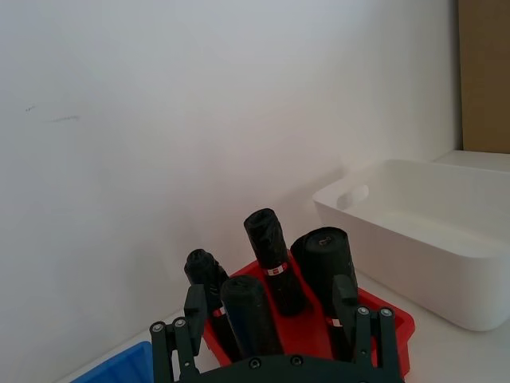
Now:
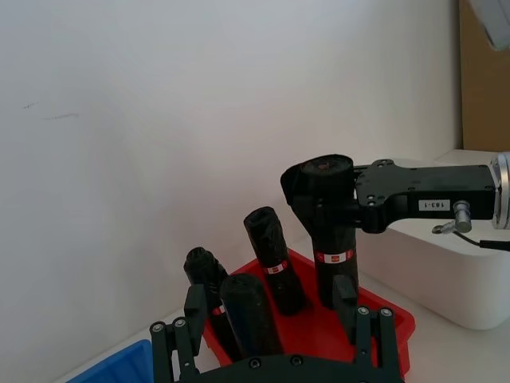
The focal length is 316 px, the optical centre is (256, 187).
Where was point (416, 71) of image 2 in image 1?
[415, 72]
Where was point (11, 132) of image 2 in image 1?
[13, 135]
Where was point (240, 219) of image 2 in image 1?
[240, 221]
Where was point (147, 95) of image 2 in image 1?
[148, 97]
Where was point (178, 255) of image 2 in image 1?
[178, 257]
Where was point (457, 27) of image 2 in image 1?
[457, 29]
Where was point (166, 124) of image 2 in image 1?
[166, 127]
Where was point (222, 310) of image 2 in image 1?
[223, 312]
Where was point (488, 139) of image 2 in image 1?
[488, 140]
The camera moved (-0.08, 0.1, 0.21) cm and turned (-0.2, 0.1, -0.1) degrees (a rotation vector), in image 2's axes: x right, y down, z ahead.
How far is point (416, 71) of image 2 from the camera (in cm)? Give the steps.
Same point in image 1: (415, 72)
Lens distortion: small
Without the rotation = (415, 72) rotated by (0.2, -0.1, 0.1) degrees = (415, 71)
Parallax in x = 415 − 416 = -1 px, too small to triangulate
Depth ≈ 71.1 cm
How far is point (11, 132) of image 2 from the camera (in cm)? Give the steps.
Same point in image 1: (13, 135)
Lens distortion: small
Without the rotation = (13, 135) rotated by (0.2, -0.1, 0.1) degrees = (12, 133)
Parallax in x = 12 − 11 = 1 px, too small to triangulate
Depth ≈ 38.7 cm
